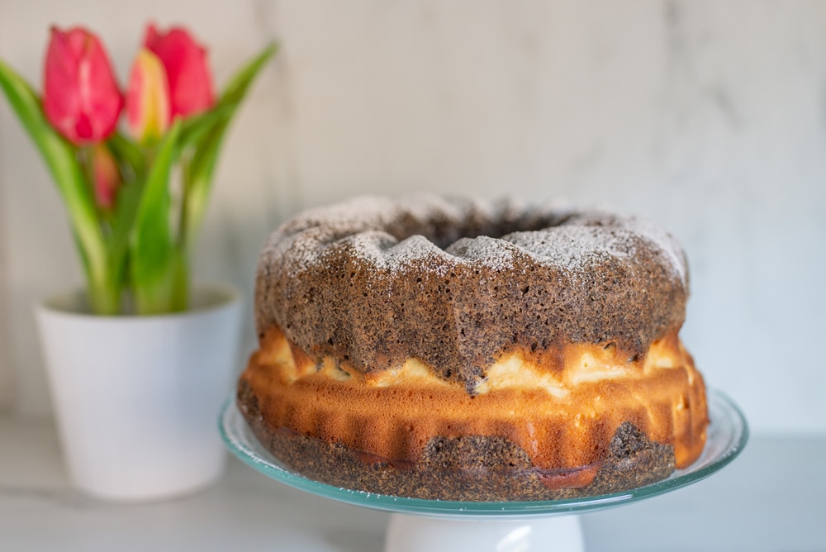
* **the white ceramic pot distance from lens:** 0.820 meters.
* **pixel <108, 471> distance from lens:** 0.832 meters.
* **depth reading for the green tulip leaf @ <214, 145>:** 0.845 meters.
